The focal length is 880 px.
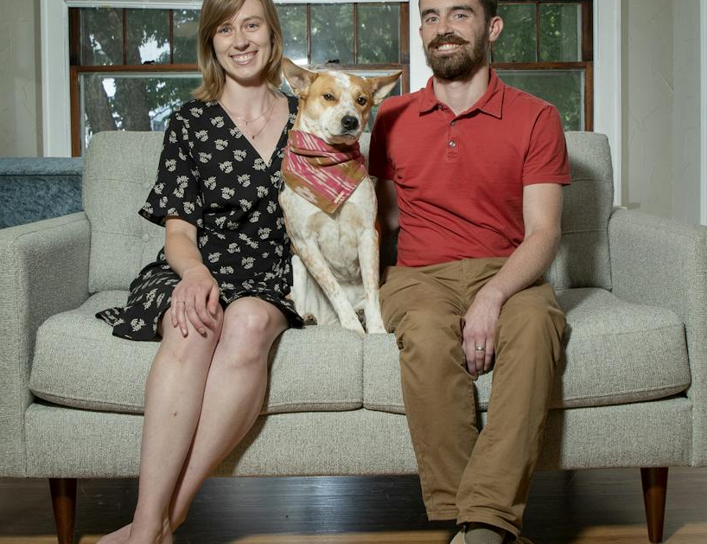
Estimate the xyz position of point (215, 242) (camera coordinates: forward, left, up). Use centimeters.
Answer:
(188, 30, 6)

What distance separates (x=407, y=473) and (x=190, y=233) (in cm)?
65

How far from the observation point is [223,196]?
1.86 metres

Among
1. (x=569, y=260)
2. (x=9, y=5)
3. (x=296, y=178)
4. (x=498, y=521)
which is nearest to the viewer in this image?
(x=498, y=521)

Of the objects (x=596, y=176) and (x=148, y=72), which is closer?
(x=596, y=176)

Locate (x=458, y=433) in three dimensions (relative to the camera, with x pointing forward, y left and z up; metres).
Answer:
(1.57, -0.18, -0.28)

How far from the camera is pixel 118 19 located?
471cm

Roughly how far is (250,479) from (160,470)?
0.72m

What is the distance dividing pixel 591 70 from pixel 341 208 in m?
3.41

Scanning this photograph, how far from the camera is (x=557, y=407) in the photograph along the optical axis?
5.53ft

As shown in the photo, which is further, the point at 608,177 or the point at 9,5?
the point at 9,5

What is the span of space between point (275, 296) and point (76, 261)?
0.54 m

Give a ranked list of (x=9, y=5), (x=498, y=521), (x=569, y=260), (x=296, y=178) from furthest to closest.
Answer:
(x=9, y=5), (x=569, y=260), (x=296, y=178), (x=498, y=521)

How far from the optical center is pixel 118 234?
212 centimetres

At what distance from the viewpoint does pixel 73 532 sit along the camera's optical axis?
1.82 m

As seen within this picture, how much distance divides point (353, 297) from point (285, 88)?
322 centimetres

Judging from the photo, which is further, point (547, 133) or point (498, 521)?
point (547, 133)

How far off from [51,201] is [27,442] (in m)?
1.90

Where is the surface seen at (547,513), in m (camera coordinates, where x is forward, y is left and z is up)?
(1.99, -0.42, -0.52)

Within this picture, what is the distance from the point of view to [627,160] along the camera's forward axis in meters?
4.71

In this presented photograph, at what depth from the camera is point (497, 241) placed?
73.5 inches

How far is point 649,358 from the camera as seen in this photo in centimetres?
170

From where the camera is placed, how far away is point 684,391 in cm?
175
